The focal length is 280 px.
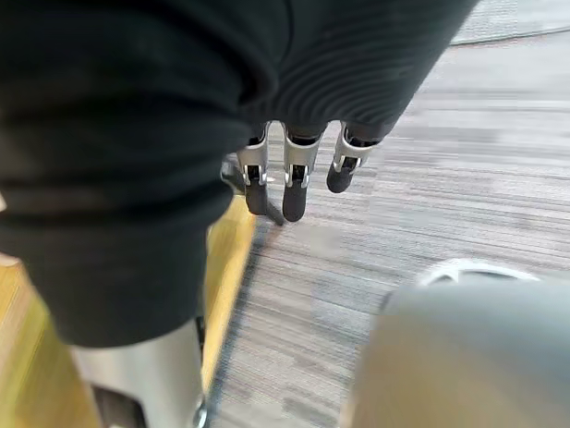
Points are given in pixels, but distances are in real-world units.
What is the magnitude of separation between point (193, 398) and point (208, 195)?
0.159 feet

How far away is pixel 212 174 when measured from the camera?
0.057 m

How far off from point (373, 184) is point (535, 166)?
28.3 centimetres

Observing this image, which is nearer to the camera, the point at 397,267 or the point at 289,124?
the point at 289,124

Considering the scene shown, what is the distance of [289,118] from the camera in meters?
0.083

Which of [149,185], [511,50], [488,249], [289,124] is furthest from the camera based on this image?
[511,50]

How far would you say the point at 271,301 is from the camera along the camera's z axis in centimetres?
61.6

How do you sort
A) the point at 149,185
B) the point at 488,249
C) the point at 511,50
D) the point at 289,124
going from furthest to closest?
the point at 511,50 > the point at 488,249 > the point at 289,124 > the point at 149,185

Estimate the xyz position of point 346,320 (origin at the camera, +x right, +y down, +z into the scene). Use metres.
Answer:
(0.123, 0.211, 0.552)

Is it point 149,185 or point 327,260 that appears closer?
point 149,185

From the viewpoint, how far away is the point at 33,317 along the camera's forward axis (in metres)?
0.234

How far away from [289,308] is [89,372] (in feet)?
1.887

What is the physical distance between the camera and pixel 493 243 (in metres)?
0.514

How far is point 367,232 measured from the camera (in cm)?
59.5

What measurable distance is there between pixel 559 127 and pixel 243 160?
0.689m

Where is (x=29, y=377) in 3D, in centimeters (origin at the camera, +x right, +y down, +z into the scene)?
(-23.5, 15.0, 23.8)

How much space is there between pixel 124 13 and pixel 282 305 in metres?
0.613

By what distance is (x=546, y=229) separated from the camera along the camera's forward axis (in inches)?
19.47

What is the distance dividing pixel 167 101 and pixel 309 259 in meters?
0.593

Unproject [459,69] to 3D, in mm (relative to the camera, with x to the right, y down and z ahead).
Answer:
(389, -321, 647)

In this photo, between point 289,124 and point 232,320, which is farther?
point 232,320

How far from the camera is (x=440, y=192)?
0.574 m

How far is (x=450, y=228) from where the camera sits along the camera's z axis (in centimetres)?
54.5
